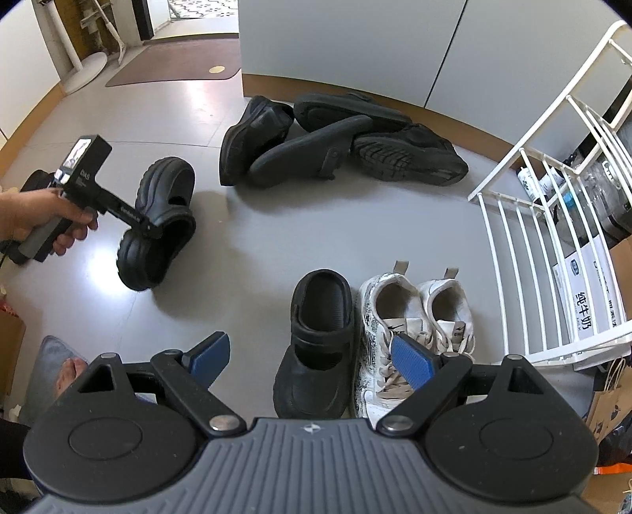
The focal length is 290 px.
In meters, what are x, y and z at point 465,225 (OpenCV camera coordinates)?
(0.352, -0.100, 0.611)

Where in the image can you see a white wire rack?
(553, 221)

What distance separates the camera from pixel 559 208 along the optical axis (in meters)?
0.598

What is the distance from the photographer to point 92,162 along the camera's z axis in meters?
0.258

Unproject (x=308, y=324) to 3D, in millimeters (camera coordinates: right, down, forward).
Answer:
(-8, 82, 427)

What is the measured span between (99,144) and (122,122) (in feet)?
2.006

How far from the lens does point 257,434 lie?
2.17 inches

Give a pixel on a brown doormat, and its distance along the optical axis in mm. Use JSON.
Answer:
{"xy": [177, 63], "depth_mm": 817}

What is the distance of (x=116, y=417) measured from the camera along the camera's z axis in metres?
0.051

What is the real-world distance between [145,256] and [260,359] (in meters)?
0.249

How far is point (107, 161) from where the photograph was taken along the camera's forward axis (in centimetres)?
61.3

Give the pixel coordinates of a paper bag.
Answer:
(608,399)

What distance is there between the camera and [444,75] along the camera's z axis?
530 mm

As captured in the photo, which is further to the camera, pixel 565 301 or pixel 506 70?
pixel 565 301

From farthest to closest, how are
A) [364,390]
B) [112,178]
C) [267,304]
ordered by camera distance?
[112,178], [267,304], [364,390]

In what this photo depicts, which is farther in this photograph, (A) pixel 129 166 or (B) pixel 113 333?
(A) pixel 129 166

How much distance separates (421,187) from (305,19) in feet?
1.576

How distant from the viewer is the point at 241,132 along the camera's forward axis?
1.707 feet

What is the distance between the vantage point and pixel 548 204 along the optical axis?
1.942 feet

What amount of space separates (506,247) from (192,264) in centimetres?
69.6
